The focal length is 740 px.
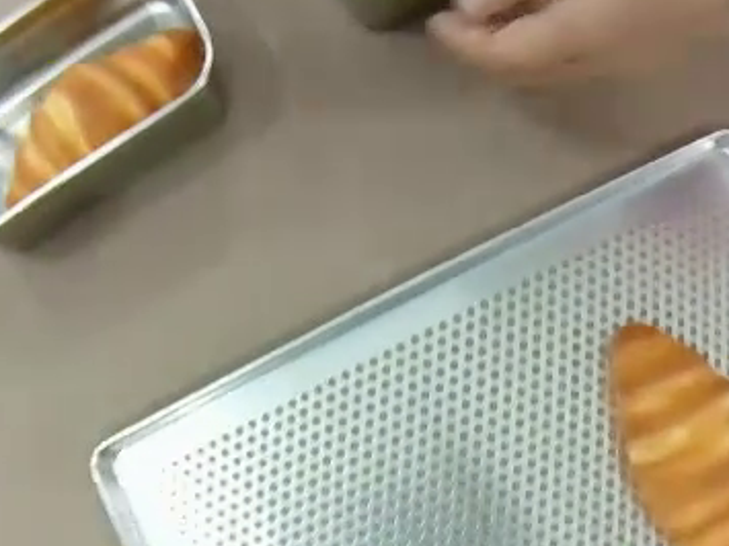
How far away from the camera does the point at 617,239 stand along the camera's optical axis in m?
0.384

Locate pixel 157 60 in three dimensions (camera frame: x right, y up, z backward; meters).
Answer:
(-0.119, 0.125, -0.409)

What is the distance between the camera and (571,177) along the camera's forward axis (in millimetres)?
397

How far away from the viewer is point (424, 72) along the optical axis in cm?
42.3

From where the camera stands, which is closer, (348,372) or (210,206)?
(348,372)

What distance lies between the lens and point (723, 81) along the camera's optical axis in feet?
1.317

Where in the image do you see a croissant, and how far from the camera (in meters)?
(691, 454), 0.311 meters

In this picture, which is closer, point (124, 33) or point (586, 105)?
point (586, 105)

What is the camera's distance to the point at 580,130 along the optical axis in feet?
1.324

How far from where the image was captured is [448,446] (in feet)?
1.213

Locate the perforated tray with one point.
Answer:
[413, 485]

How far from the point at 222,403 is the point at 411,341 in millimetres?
106

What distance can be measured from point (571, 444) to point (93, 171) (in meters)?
0.292

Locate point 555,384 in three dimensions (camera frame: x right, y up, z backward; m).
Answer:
(0.098, -0.056, -0.370)

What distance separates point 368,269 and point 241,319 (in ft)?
0.243

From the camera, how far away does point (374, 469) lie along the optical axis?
0.372 m

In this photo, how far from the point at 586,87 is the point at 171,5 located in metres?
0.258

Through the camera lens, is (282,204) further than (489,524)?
Yes

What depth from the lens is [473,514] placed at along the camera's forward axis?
36.0 centimetres
